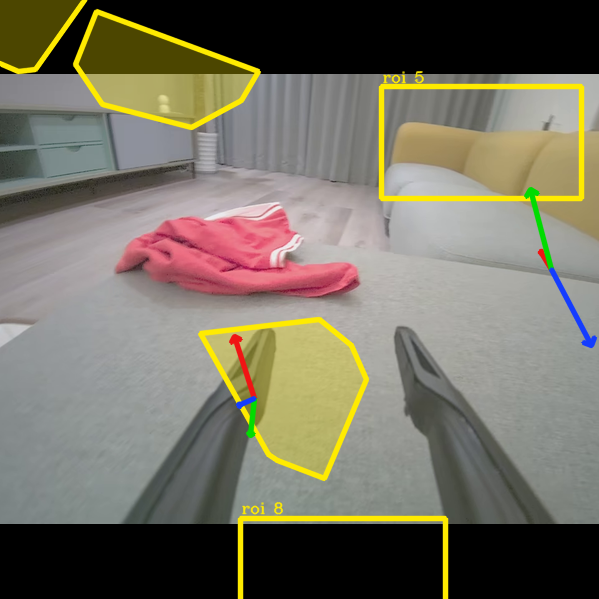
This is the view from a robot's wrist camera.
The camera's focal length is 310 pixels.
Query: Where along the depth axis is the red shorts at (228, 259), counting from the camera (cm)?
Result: 35.8
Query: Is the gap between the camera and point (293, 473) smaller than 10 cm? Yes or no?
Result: No
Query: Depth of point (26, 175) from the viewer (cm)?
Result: 161.7
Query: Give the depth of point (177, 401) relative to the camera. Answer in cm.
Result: 20.0
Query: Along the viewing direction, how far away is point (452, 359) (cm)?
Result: 23.2
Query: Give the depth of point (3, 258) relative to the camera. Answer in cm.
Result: 122.9
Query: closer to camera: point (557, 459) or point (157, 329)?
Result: point (557, 459)
